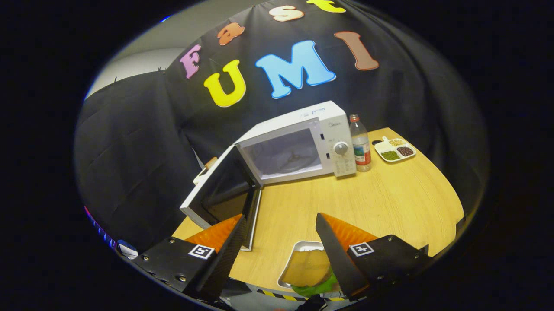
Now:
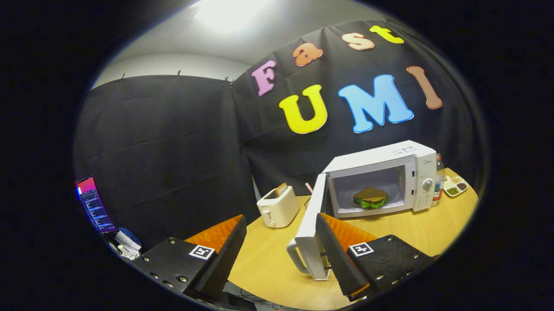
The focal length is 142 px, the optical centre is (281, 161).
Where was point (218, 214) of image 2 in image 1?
[175, 198]
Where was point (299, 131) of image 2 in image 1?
[223, 105]
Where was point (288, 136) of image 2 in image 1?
[215, 111]
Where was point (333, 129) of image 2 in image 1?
[254, 99]
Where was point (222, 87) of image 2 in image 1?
[155, 77]
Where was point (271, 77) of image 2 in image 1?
[196, 60]
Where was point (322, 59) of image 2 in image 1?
[243, 35]
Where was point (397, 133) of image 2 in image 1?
[318, 95]
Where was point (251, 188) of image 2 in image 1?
[197, 167]
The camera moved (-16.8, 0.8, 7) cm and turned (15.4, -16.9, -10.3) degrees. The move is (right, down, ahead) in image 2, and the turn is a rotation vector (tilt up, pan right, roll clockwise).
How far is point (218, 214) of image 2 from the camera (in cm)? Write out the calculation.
Match in image 1: (175, 198)
Lens distortion: too large to triangulate
Depth ≈ 87.7 cm
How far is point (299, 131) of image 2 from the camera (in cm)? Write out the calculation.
Match in image 1: (223, 105)
Lens distortion: too large to triangulate
Depth ≈ 88.6 cm
